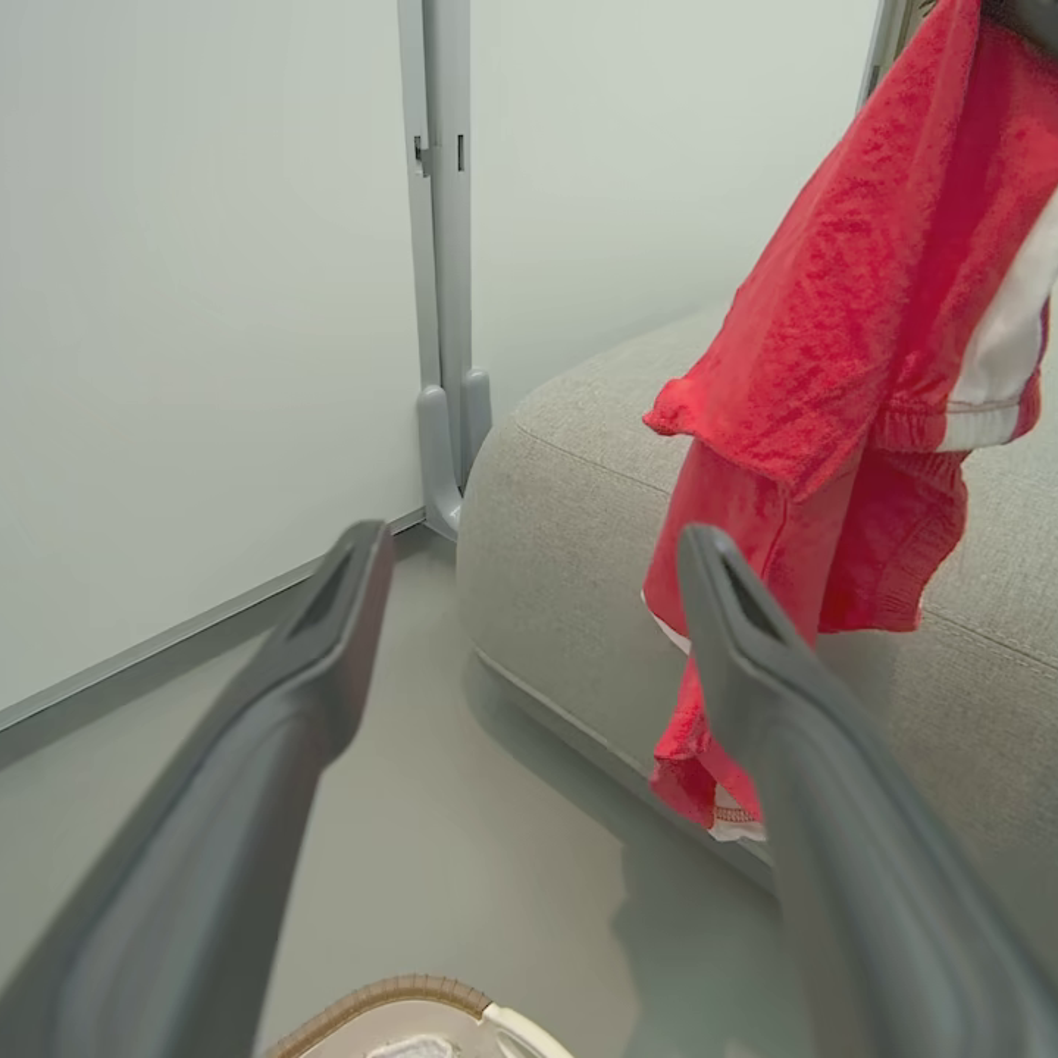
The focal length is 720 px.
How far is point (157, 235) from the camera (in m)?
0.56
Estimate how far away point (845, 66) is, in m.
1.23
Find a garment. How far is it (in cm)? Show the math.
Position in the image: (861, 376)
Edges: (751, 274), (1023, 433)
Size in pixels = √((1023 - 751)² + (433 - 274)²) = 315 px
Physical size ≈ 10.3 cm
Distance from the camera = focal length × physical size / size in pixels = 720 × 10.3 / 315 = 23.5 cm
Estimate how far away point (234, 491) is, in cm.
70.1
